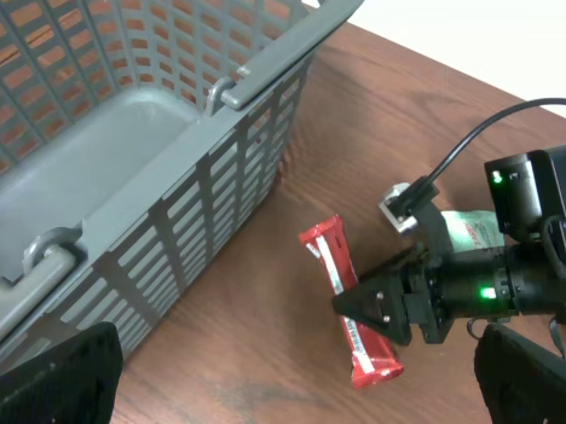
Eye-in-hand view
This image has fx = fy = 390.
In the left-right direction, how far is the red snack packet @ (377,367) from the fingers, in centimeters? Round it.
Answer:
8 centimeters right
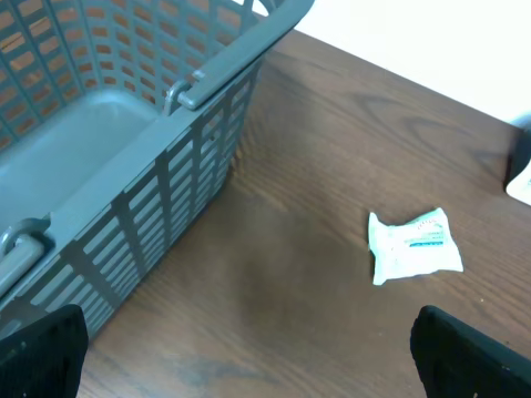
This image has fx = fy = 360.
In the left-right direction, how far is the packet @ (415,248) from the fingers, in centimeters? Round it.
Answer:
20 centimeters right
